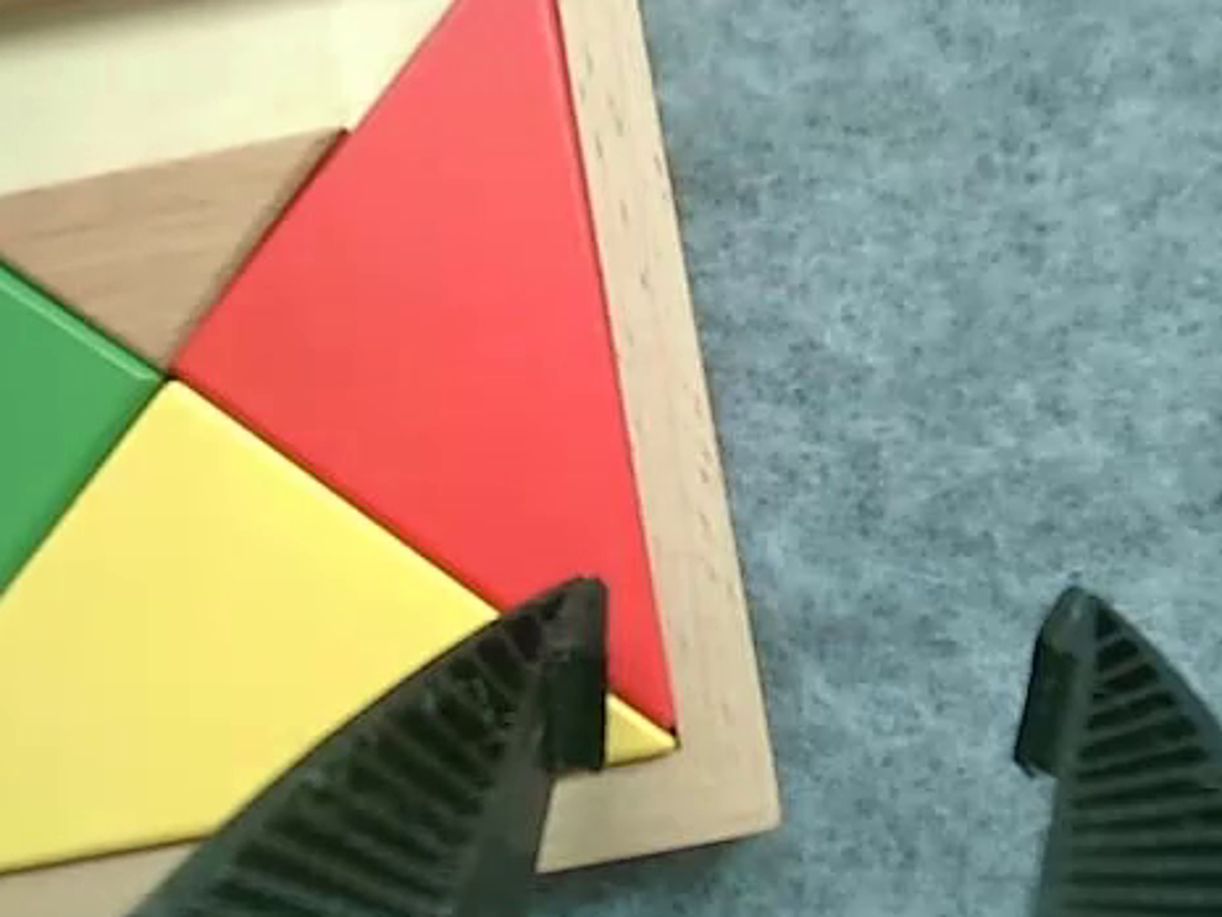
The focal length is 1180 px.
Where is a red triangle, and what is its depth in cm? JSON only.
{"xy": [408, 337], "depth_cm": 13.4}
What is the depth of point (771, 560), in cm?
14.0
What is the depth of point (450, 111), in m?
0.139
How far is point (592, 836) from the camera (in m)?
0.127
